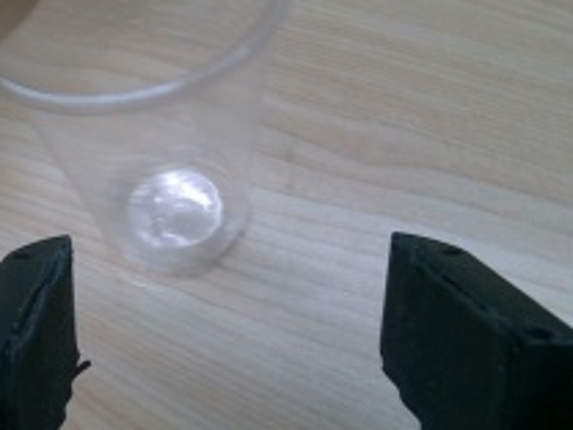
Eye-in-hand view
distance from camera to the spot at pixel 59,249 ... 90 mm
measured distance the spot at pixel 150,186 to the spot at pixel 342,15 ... 147 mm
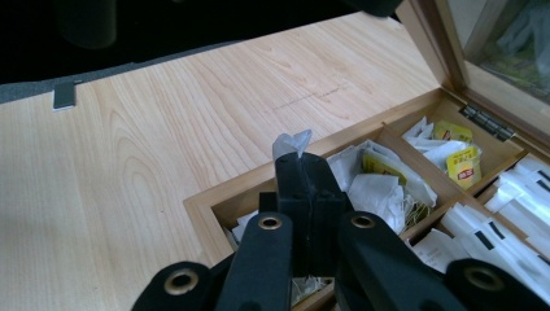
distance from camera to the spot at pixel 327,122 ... 313 mm
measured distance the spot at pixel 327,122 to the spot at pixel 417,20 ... 173 mm
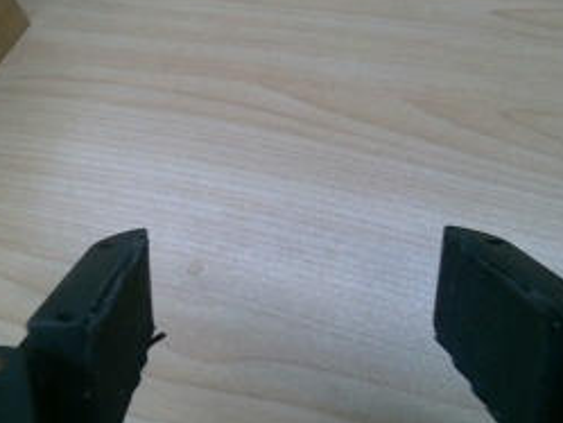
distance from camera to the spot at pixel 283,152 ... 186 mm
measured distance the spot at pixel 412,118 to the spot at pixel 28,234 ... 151 mm
